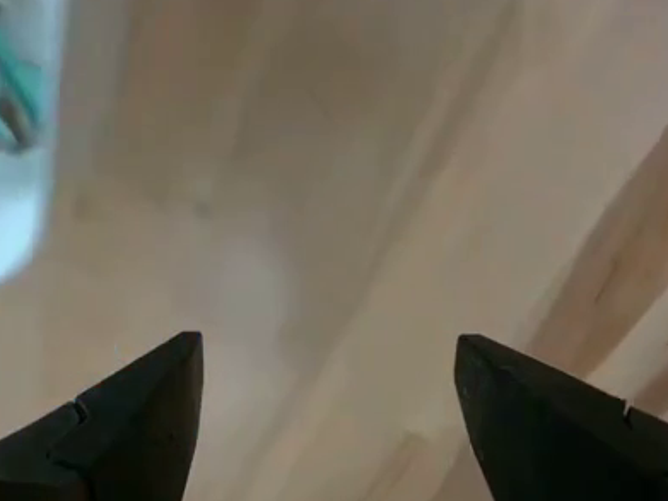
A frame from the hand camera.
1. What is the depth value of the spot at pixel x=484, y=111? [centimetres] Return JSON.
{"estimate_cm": 19.4}
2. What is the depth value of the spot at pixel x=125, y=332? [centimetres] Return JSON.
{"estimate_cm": 21.9}
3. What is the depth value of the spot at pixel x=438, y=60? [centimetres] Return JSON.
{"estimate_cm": 18.5}
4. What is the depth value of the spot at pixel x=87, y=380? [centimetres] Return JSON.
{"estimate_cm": 22.8}
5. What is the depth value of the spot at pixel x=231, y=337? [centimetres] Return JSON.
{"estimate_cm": 22.4}
